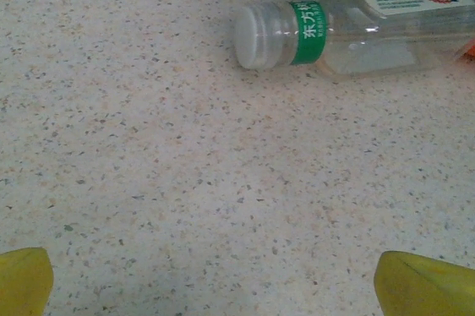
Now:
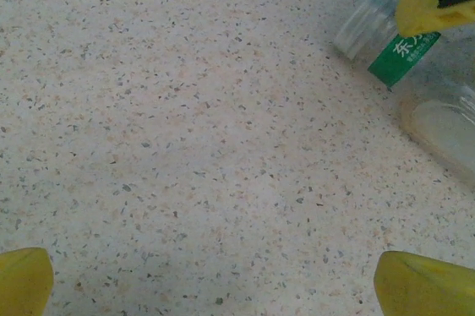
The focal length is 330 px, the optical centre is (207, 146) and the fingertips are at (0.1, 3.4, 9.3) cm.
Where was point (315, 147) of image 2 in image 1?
[247, 146]
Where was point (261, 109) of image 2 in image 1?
[188, 121]
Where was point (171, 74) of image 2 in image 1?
[94, 108]
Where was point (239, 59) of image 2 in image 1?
[159, 78]
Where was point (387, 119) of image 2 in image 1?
[312, 104]
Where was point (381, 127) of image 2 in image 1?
[307, 112]
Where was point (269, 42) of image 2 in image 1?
[185, 56]
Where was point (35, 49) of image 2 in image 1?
out of view
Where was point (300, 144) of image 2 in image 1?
[232, 146]
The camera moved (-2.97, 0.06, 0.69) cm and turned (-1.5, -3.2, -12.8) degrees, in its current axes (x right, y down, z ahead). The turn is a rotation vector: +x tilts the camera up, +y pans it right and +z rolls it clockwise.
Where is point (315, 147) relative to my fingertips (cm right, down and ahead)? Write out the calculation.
In image 1: (247, 146)
Lens distortion: small
Without the rotation = (247, 146) rotated by (1.5, 3.2, 12.8) degrees = (266, 148)
Parallax in x = 266 - 315 = -49 px
Pixels from centre = 266 - 207 = 59 px
Depth = (focal length × move right - pixels from centre × move ahead) / parallax = (330 × (-2.97) - 59 × 0.69) / (-49) = (-980.1 - 40.71) / (-49) = -1020.81 / (-49) = 20.8 cm
Right of the camera = (x - centre x) × depth / focal length = (315 - 207) × 20.8 / 330 = 6.8 cm
Down from the camera = (y - centre y) × depth / focal length = (147 - 146) × 20.8 / 330 = 0.1 cm
Offset = (right, down, depth) - fingertips = (6.8, 0.1, 20.8) - (0.1, 3.4, 9.3) = (6.7, -3.3, 11.5) cm
Between the fingers? no
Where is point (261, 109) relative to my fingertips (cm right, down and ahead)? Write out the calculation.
In image 1: (188, 121)
Lens distortion: small
Without the rotation = (188, 121) rotated by (1.5, 3.2, 12.8) degrees = (213, 111)
Parallax in x = 213 - 261 = -48 px
Pixels from centre = 213 - 207 = 6 px
Depth = (focal length × move right - pixels from centre × move ahead) / parallax = (330 × (-2.97) - 6 × 0.69) / (-48) = (-980.1 - 4.14) / (-48) = -984.24 / (-48) = 20.5 cm
Right of the camera = (x - centre x) × depth / focal length = (261 - 207) × 20.5 / 330 = 3.4 cm
Down from the camera = (y - centre y) × depth / focal length = (109 - 146) × 20.5 / 330 = -2.3 cm
Offset = (right, down, depth) - fingertips = (3.4, -2.3, 20.5) - (0.1, 3.4, 9.3) = (3.3, -5.7, 11.2) cm
Between the fingers? no
